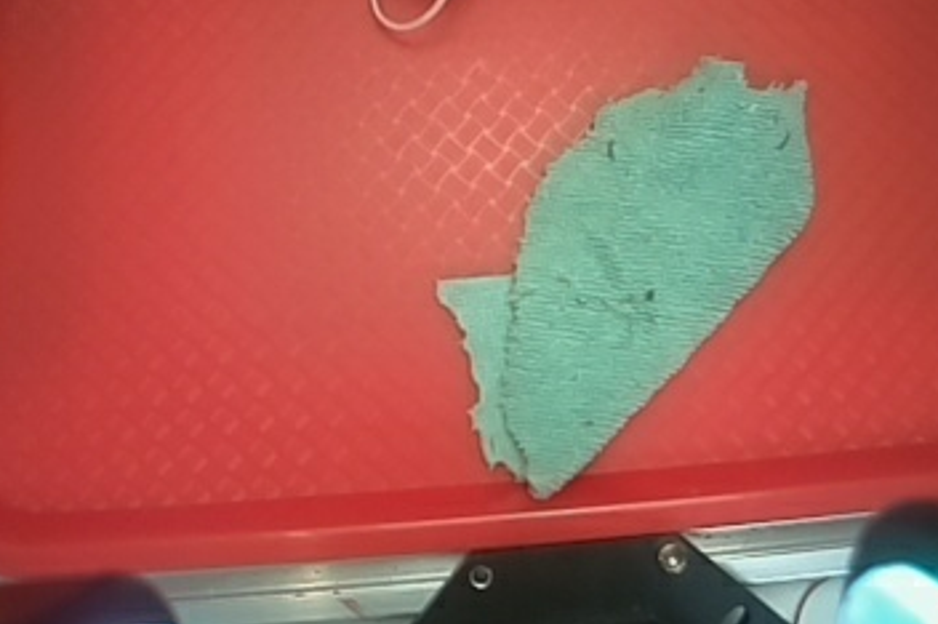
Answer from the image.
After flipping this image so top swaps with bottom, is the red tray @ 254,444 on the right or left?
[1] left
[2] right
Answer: [1] left
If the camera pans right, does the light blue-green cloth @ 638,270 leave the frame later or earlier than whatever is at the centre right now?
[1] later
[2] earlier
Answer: [1] later
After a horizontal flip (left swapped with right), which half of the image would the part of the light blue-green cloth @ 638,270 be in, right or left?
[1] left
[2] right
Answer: [1] left
